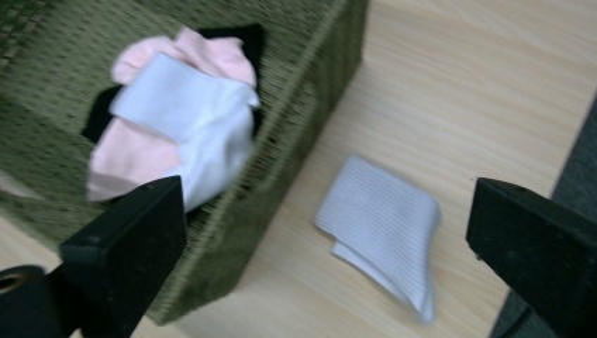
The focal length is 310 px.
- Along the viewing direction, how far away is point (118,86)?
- Roughly 31.9 centimeters.
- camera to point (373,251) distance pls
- Roughly 24.5 centimeters.
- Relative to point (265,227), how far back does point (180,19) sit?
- Roughly 7.0 centimeters.
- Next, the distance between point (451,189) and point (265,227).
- Roughly 16.5 centimeters.
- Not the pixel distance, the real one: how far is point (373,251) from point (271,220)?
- Roughly 9.3 centimeters.
